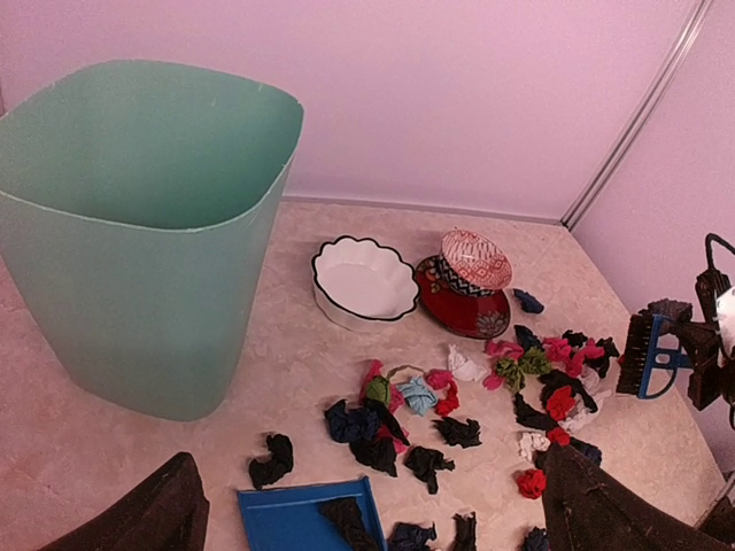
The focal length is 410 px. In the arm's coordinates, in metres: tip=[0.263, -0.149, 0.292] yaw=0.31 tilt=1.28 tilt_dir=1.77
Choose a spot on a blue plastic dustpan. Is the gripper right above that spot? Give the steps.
Blue plastic dustpan: at (284, 521)
Spot straight below the gripper: below the picture
Error right in the picture ≈ 0.012 m
Error up in the picture ≈ 0.041 m
Picture right, in the arm's axes = (cos(yaw), sin(yaw)) = (cos(0.31), sin(0.31)) = (0.952, 0.305)
Picture up, in the arm's axes = (-sin(yaw), cos(yaw)) = (-0.305, 0.952)
Move = error right * picture right + error up * picture up = 0.012 * (0.952, 0.305) + 0.041 * (-0.305, 0.952) = (-0.001, 0.043) m
Target = tip + move = (0.263, -0.149) + (-0.001, 0.043) = (0.262, -0.106) m
Distance to move = sqrt((-0.001)^2 + 0.043^2) = 0.043 m
Lined up (within 0.02 m)? 0.043 >= 0.02, so no
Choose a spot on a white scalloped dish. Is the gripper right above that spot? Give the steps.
White scalloped dish: at (365, 287)
Spot straight below the gripper: below the picture
Error right in the picture ≈ 0.089 m
Error up in the picture ≈ 0.347 m
Picture right, in the arm's axes = (cos(yaw), sin(yaw)) = (cos(0.31), sin(0.31)) = (0.952, 0.305)
Picture up, in the arm's axes = (-sin(yaw), cos(yaw)) = (-0.305, 0.952)
Move = error right * picture right + error up * picture up = 0.089 * (0.952, 0.305) + 0.347 * (-0.305, 0.952) = (-0.021, 0.357) m
Target = tip + move = (0.263, -0.149) + (-0.021, 0.357) = (0.242, 0.208) m
Distance to move = sqrt((-0.021)^2 + 0.357^2) = 0.358 m
Lined up (within 0.02 m)? 0.358 >= 0.02, so no
